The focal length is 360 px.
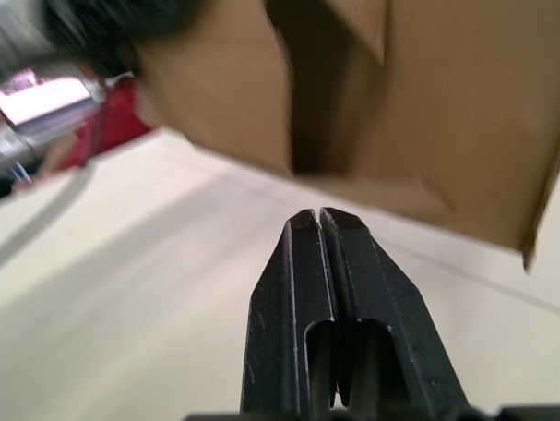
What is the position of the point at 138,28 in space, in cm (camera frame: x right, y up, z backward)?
(-5.3, 6.8, -13.4)

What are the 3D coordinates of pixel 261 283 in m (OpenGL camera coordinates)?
(-0.004, -0.014, -0.071)

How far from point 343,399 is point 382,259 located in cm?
2.7

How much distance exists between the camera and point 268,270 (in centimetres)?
7.4

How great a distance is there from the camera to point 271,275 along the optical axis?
7.1cm

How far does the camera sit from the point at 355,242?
2.89 inches

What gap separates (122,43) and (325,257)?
0.419 ft

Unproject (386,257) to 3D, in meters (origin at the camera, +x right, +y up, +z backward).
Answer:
(0.021, -0.009, -0.072)

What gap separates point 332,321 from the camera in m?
0.060

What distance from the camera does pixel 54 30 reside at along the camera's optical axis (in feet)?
0.514

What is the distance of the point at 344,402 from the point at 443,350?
0.021 m

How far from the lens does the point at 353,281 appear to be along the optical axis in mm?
64

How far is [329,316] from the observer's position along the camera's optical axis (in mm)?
60

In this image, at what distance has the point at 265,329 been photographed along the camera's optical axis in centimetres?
6.1

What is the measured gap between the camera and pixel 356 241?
0.074m
